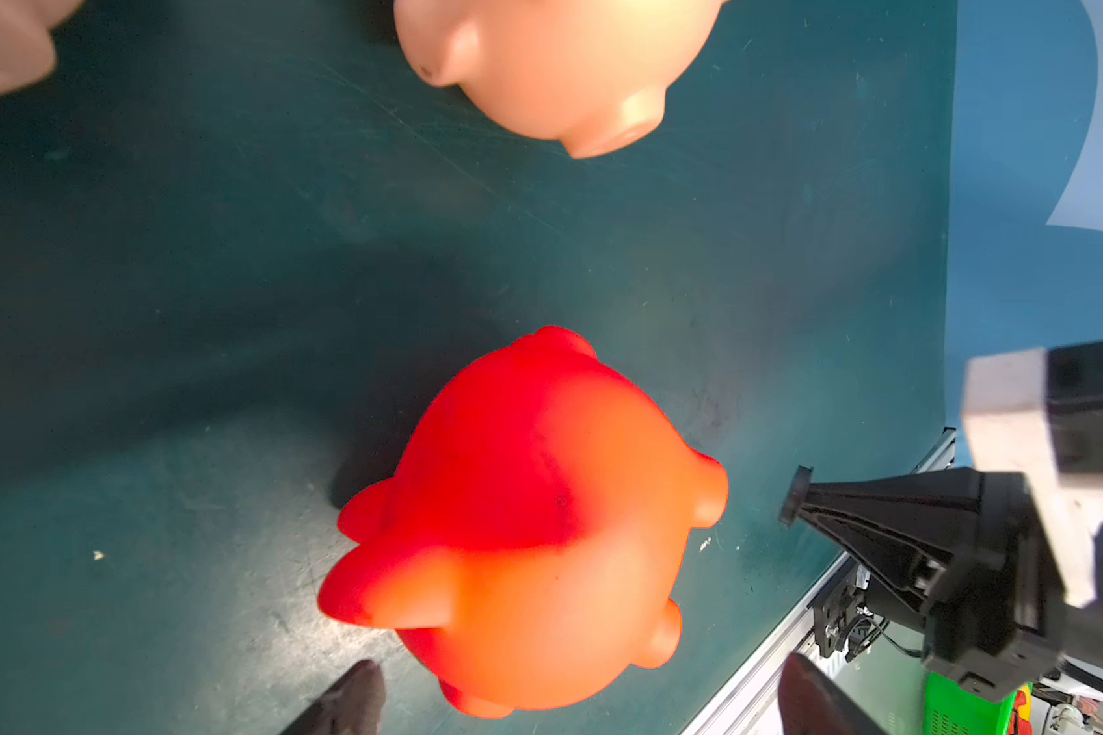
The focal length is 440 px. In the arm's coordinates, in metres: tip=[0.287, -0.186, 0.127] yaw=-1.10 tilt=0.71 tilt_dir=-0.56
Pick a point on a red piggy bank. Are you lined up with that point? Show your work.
Red piggy bank: pixel (522, 532)
Spot straight below the gripper: (538, 607)
Error right in the image ≈ -0.002 m
Error up in the image ≈ 0.018 m
Image right, in the arm's axes = (cos(yaw), sin(yaw)) = (cos(-1.10), sin(-1.10)) = (0.454, -0.891)
Image up, in the arm's axes = (-sin(yaw), cos(yaw)) = (0.891, 0.454)
Move = error right · image right + error up · image up = -0.002 · (0.454, -0.891) + 0.018 · (0.891, 0.454) = (0.015, 0.010) m
New position = tip + move = (0.287, -0.186) + (0.015, 0.010) = (0.302, -0.176) m
Distance to move = √(0.015² + 0.010²) = 0.018 m
Lined up (within 0.02 m)? 0.018 < 0.02, so yes
